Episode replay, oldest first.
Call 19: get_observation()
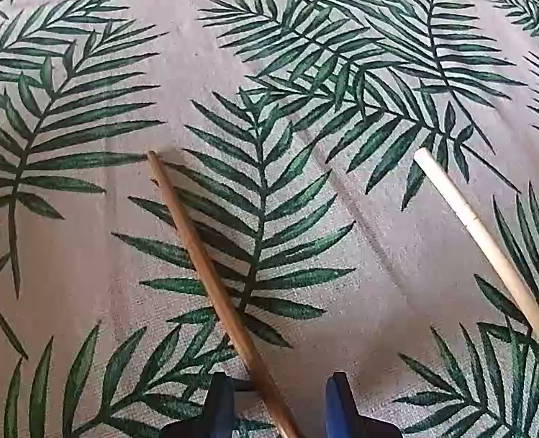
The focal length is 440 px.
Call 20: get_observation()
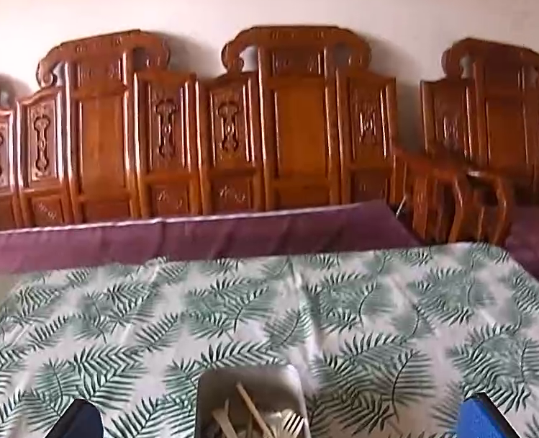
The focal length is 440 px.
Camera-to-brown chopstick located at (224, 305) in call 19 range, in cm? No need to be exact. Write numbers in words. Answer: Thirteen centimetres
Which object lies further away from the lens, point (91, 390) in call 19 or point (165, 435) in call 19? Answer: Point (91, 390) in call 19
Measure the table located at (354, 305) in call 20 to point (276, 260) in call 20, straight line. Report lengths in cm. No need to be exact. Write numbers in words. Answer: Twenty-two centimetres
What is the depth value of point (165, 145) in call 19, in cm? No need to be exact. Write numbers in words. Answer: Seventeen centimetres
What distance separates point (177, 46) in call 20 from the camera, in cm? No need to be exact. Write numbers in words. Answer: One hundred forty-nine centimetres
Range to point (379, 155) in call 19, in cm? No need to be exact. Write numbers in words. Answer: Eighteen centimetres
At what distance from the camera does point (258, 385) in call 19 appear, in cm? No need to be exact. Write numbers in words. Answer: Thirteen centimetres
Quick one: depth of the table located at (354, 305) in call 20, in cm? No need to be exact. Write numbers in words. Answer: Seventy-four centimetres
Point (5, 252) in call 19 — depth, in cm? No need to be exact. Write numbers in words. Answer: Fourteen centimetres
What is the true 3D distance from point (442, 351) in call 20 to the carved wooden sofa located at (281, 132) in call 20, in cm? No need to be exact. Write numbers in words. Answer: One hundred six centimetres
